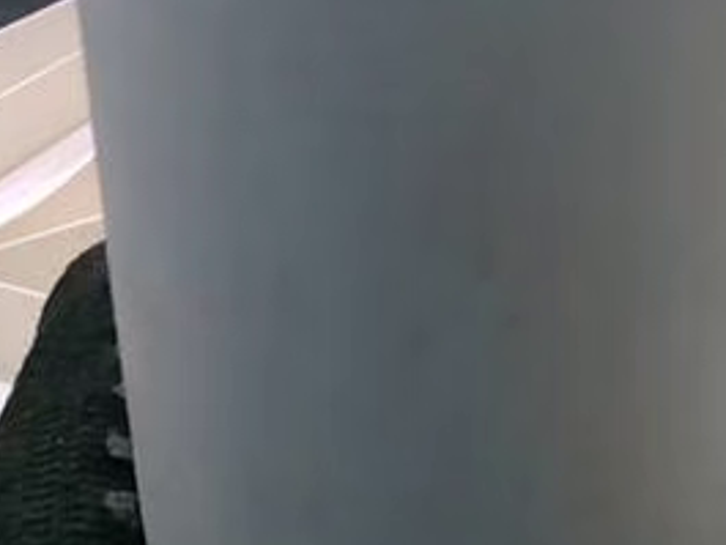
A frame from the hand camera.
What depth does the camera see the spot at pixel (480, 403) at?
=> ~52 millimeters
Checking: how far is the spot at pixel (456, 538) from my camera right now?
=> ~53 millimeters
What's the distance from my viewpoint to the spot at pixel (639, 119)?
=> ~55 millimeters
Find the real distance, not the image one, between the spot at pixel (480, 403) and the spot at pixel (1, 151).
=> ~394 millimeters
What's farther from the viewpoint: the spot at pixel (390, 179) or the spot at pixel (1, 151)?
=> The spot at pixel (1, 151)
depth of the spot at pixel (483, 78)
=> ~53 millimeters
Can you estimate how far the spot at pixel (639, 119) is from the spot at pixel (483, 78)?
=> ~8 millimeters
